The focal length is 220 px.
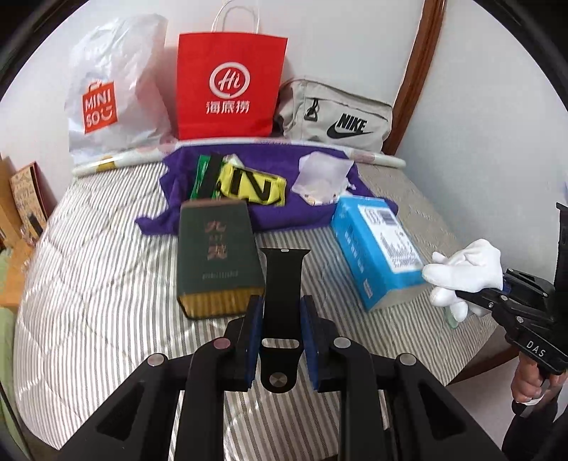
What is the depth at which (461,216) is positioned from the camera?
50.2 centimetres

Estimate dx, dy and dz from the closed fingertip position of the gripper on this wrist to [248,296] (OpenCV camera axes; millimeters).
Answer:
(-28, 9, 57)

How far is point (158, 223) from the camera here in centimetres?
24.2

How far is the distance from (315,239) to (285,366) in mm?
227

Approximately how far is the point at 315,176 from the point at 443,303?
0.318 metres

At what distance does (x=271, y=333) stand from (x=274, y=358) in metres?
0.014

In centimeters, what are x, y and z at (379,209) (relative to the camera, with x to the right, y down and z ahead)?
(14.6, -5.5, 29.6)

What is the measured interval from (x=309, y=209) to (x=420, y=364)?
0.260 meters

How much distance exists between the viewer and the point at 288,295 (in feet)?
0.412

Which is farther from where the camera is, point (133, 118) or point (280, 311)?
point (133, 118)

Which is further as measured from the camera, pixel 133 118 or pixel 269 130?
pixel 269 130

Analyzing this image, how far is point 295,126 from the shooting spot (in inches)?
18.71

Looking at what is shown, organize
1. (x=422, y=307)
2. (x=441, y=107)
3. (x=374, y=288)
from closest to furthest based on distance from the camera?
(x=374, y=288) → (x=422, y=307) → (x=441, y=107)

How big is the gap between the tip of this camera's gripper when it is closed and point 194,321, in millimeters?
127

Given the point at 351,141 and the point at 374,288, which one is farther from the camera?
the point at 351,141

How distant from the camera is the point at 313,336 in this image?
0.085 metres

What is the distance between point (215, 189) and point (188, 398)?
29.0 centimetres

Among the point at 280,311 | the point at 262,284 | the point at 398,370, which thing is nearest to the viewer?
the point at 398,370

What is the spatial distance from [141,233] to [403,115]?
33.93 inches

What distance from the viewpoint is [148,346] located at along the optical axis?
0.178 metres

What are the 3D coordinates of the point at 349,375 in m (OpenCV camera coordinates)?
(0.023, 0.043, 0.060)

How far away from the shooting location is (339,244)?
319 mm

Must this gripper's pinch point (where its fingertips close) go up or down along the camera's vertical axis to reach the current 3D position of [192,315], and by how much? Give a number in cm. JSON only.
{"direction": "down", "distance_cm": 3.4}

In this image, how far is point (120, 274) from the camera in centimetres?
21.9

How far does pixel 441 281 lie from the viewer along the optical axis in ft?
0.427

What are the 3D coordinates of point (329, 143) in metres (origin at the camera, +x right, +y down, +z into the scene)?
(0.124, -0.258, 0.495)

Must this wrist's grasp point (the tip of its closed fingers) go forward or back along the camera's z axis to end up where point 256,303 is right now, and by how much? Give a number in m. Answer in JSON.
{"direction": "back", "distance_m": 0.020}
